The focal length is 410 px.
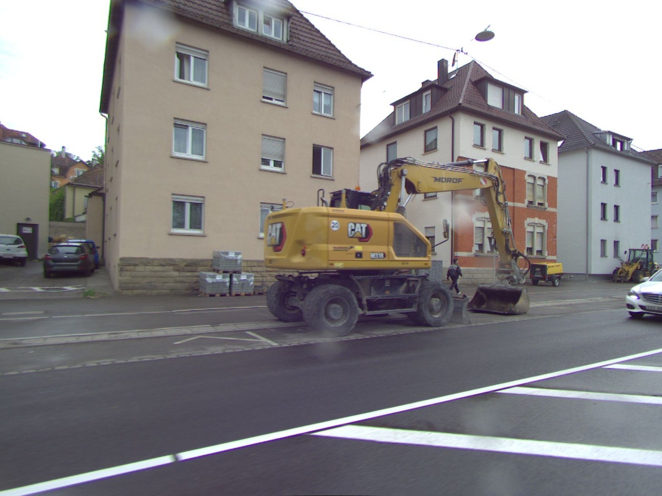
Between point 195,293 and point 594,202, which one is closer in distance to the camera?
point 195,293

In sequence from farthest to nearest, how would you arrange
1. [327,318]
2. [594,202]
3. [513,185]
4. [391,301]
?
[594,202] > [513,185] > [391,301] > [327,318]

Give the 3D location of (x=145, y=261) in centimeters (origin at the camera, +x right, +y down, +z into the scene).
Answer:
(-665, 47, 1468)

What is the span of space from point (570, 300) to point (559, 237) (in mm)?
20799

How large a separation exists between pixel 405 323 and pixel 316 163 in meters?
14.1

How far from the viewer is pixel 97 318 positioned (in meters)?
9.15

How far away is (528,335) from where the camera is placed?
24.9ft

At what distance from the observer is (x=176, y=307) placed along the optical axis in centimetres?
1102

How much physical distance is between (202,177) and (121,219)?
128 inches

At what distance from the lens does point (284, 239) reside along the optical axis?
829 cm

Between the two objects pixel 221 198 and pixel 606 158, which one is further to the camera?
pixel 606 158

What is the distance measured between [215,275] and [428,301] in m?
8.18

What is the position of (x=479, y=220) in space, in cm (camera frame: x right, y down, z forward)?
(902, -160, 2465)

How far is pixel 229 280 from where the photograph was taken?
14.9m

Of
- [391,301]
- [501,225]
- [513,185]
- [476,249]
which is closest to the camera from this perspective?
[391,301]

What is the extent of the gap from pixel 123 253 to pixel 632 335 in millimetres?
14723

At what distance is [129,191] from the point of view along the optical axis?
1449 centimetres

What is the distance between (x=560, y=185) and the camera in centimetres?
3337

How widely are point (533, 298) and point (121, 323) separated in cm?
1381

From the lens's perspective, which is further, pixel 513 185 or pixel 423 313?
pixel 513 185

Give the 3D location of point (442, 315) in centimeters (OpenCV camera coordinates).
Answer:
(257, 152, 941)

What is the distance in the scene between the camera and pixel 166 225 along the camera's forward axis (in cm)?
1509

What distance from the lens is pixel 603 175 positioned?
3269cm
